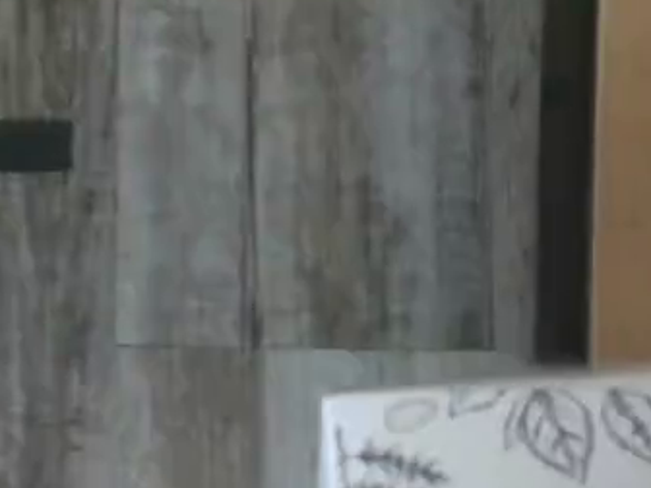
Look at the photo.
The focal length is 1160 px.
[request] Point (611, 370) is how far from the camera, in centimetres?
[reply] 34.6cm or so.
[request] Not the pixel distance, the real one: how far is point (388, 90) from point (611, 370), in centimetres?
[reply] About 13.7cm.
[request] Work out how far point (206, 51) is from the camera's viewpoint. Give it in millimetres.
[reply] Roughly 424mm from the viewpoint.
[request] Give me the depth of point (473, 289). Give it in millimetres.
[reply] Around 419mm.
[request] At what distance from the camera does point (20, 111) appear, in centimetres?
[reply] About 41.9cm.
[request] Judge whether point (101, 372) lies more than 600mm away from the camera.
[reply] no
